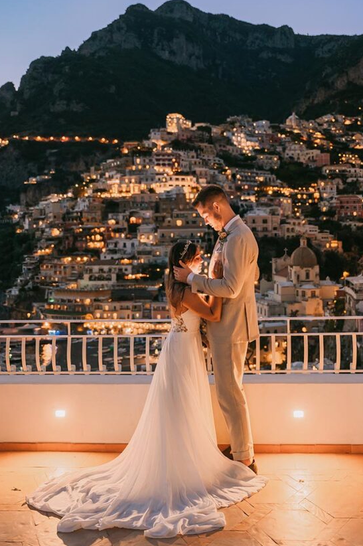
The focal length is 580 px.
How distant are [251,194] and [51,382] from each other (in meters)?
73.6

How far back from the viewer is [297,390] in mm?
3699

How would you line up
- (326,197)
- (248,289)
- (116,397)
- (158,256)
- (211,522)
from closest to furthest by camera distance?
(211,522)
(248,289)
(116,397)
(158,256)
(326,197)

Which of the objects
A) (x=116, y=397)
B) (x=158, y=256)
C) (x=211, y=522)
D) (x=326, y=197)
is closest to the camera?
(x=211, y=522)

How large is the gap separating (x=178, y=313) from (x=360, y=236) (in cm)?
6124

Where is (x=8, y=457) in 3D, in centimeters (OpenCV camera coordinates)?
(-112, 119, 373)

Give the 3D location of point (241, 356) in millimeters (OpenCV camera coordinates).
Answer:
(332, 458, 3161)

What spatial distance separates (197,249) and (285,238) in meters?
61.2

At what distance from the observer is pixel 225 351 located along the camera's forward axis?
10.2 feet

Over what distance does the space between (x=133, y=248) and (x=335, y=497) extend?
202ft

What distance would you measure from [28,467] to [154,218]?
68.3 metres

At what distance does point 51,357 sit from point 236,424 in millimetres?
1382

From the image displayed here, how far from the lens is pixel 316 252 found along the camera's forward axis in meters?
57.6

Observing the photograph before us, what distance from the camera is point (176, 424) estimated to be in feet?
9.75

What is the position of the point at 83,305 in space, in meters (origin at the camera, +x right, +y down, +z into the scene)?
(-8.95, 2.96, 53.14)

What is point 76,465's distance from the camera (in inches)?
139

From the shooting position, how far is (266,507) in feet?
9.28

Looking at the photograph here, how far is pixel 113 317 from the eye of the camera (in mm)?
50721

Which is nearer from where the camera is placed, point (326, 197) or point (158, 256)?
point (158, 256)

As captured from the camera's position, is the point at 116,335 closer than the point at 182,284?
No

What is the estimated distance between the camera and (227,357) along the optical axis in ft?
10.2

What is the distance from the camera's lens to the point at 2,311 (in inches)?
2319

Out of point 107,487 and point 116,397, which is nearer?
point 107,487
